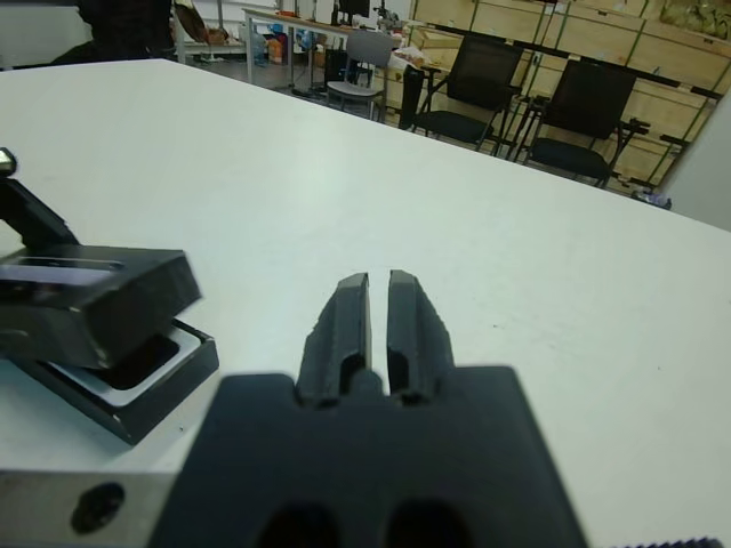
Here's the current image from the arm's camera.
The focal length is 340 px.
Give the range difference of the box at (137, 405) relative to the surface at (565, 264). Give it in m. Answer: -0.188
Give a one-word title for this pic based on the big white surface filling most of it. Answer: Tabletop
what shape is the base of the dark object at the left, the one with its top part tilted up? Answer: rectangular, like a flat box
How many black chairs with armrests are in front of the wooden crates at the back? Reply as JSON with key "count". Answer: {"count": 2}
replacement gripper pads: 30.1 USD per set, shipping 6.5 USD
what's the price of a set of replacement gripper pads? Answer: A set of replacement gripper pads costs 30.1 USD.
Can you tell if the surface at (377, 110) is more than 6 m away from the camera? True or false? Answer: false
